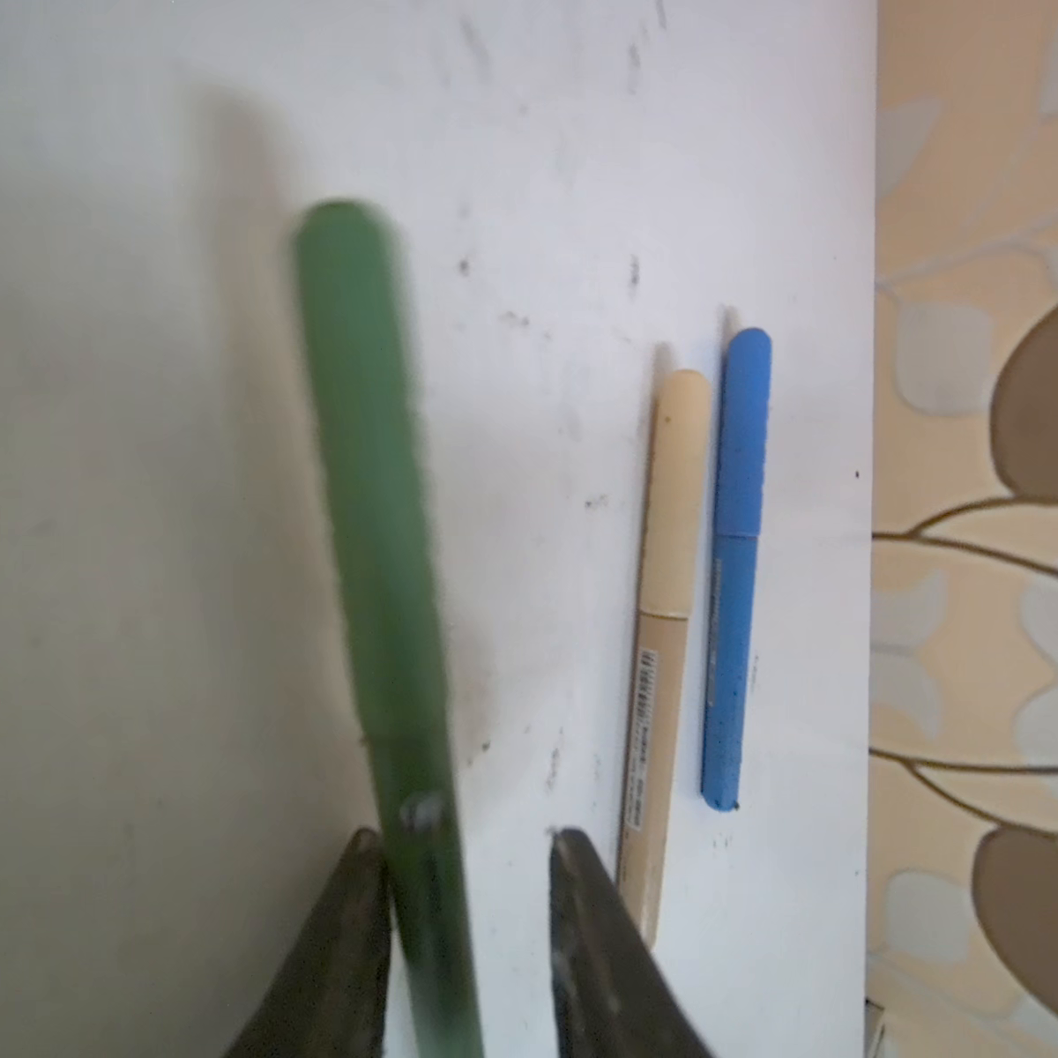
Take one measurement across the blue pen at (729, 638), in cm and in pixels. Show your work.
Real size ≈ 13.4 cm
Opposite edges: (719, 809), (749, 329)
Size in pixels = √((749 - 719)² + (809 - 329)²) = 481 px
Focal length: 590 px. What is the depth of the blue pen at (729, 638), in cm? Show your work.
Depth = focal length · real size / size in pixels = 590 · 13.4 / 481 = 16.4 cm
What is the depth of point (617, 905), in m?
0.076
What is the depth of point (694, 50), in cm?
15.9
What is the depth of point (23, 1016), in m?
0.064
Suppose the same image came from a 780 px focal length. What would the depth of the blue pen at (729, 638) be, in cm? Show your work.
Depth = focal length · real size / size in pixels = 780 · 13.4 / 481 = 21.7 cm
